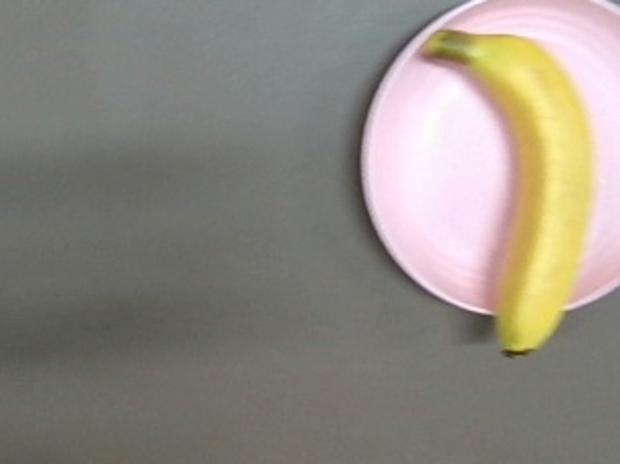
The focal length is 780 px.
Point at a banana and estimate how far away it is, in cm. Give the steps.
Pixel: (538, 99)
Opposite edges: (492, 36), (563, 307)
Apparent span = √((563 - 492)² + (307 - 36)²) = 280 px
Actual span ≈ 16.1 cm
Distance = focal length × actual span / apparent span = 780 × 16.1 / 280 = 44.9 cm
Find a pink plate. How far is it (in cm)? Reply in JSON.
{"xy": [435, 150], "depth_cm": 48.0}
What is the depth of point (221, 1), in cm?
46.4
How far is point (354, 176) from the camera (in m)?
0.49
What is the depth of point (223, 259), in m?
0.49
